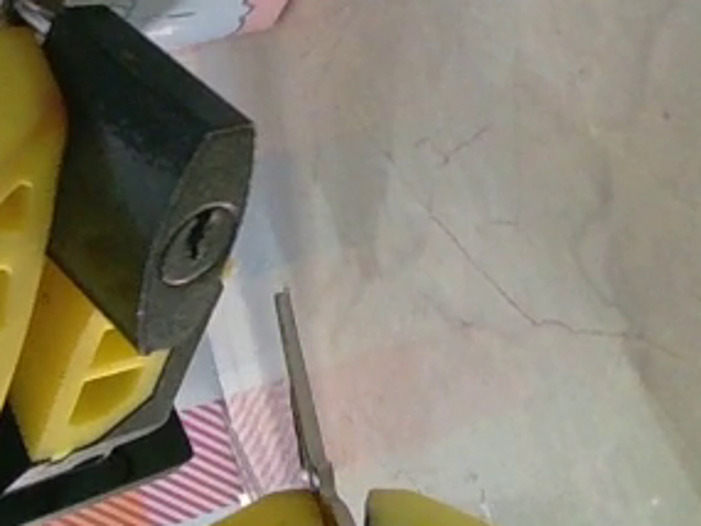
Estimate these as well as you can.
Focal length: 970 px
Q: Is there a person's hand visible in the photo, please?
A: No, there is no person's hand visible in the photo.
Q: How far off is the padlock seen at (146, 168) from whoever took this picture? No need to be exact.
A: The padlock seen at (146, 168) sits about 10 centimetres away.
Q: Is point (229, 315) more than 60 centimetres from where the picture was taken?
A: No
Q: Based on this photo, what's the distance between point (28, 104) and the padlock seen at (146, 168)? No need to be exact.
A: That's roughly 2 centimetres.
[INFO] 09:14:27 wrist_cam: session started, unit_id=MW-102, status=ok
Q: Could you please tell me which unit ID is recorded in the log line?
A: The unit ID recorded in the log line is MW-102.
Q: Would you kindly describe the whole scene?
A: A dark padlock with its keyhole showing is at the left, next to yellow parts with rectangular recesses. A thin metal piece rises from between two yellow tips at the bottom edge. The background is a pale, marbled surface with thin cracks or veins, and there is a patch of pink and white stripes at the lower left.
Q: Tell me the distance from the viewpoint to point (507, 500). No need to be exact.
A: Around 14 centimetres.
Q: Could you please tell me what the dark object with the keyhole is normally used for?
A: It is normally used to lock things, such as a door, gate or box, so that only someone with the key can open them.
